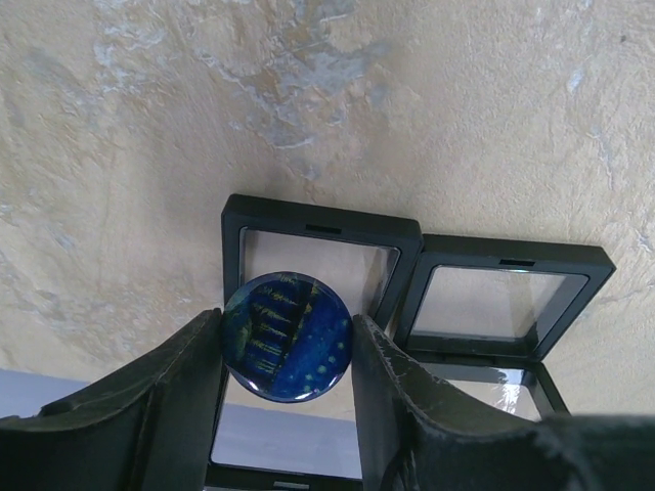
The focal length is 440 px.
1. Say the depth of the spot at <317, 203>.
roughly 0.155 m
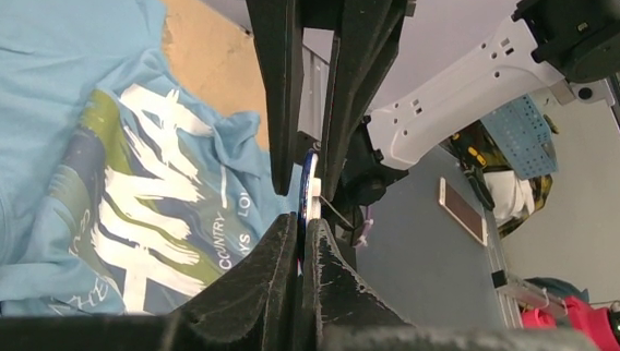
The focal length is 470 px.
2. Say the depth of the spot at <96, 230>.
roughly 0.406 m
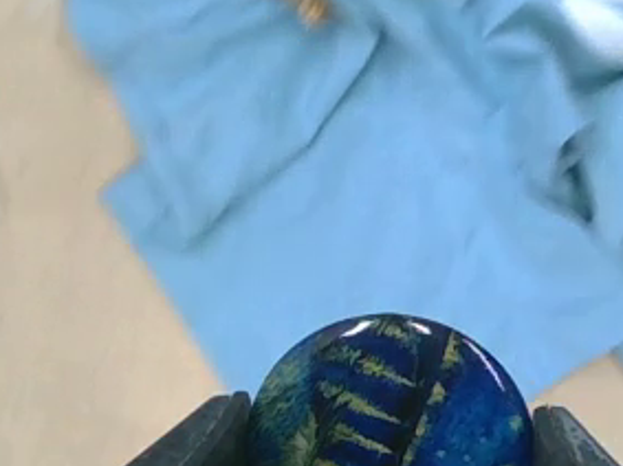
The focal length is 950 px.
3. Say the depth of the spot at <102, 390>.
roughly 0.407 m
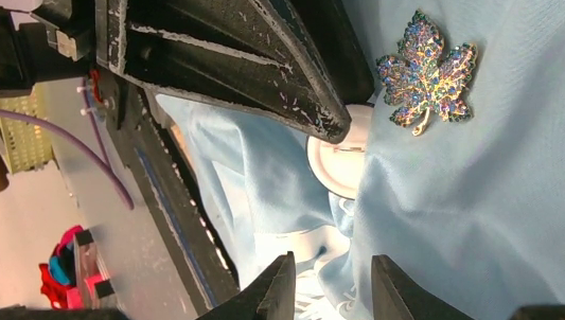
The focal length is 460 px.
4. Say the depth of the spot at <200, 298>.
roughly 0.437 m
